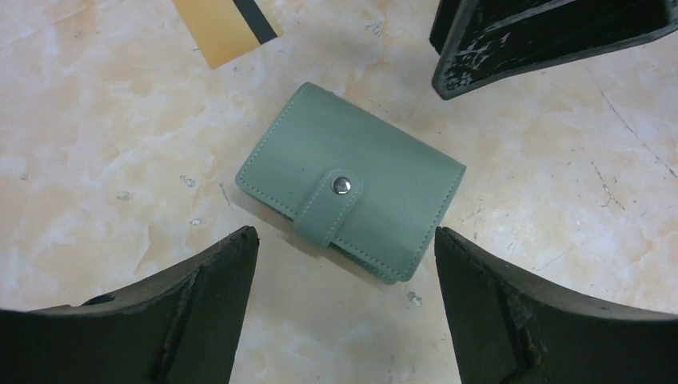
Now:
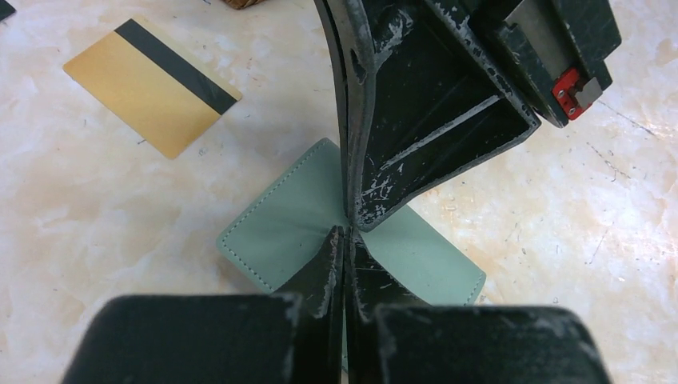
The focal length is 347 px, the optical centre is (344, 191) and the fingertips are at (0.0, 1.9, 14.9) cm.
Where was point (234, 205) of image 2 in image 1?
[245, 116]
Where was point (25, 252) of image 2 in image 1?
[96, 104]
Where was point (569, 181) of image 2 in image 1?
[554, 191]
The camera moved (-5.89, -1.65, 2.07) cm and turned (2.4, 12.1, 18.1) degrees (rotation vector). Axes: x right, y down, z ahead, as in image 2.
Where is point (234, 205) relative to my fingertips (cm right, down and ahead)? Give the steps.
Same point in image 1: (245, 116)
Lens distortion: small
Without the rotation = (245, 116) rotated by (-2.4, -12.1, -18.1) degrees = (143, 174)
Parallax in x = 143 − 234 = -91 px
Pixels from centre = 143 − 344 = -201 px
Depth = (focal length × move right − pixels from centre × move ahead) / parallax = (347 × (-5.89) − (-201) × 2.07) / (-91) = (-2043.83 − (-416.07)) / (-91) = -1627.76 / (-91) = 17.9 cm
Right of the camera = (x − centre x) × depth / focal length = (234 − 344) × 17.9 / 347 = -5.7 cm
Down from the camera = (y − centre y) × depth / focal length = (205 − 191) × 17.9 / 347 = 0.7 cm
Offset = (right, down, depth) − fingertips = (-5.7, 0.7, 17.9) − (0.0, 1.9, 14.9) = (-5.7, -1.2, 3.0) cm
If I closed now, would that point be between the fingertips? no
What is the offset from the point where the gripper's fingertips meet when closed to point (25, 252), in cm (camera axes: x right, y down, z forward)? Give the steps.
Same point in image 1: (96, 104)
Lens distortion: small
Without the rotation = (96, 104) rotated by (-2.4, -12.1, -18.1) degrees = (-51, 213)
Parallax in x = -51 − 25 = -76 px
Pixels from centre = -51 − 344 = -395 px
Depth = (focal length × move right − pixels from centre × move ahead) / parallax = (347 × (-5.89) − (-395) × 2.07) / (-76) = (-2043.83 − (-817.65)) / (-76) = -1226.18 / (-76) = 16.1 cm
Right of the camera ≈ -15.1 cm
Down from the camera ≈ 2.8 cm
Offset = (right, down, depth) − fingertips = (-15.1, 2.8, 16.1) − (0.0, 1.9, 14.9) = (-15.1, 0.9, 1.2) cm
If I closed now, would that point be between the fingertips? no
